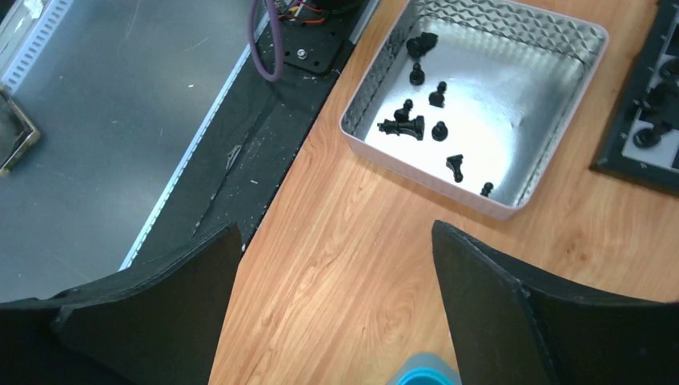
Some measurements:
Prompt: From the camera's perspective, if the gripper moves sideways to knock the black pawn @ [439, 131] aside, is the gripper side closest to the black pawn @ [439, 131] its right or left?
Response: right

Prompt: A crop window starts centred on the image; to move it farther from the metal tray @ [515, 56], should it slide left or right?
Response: left

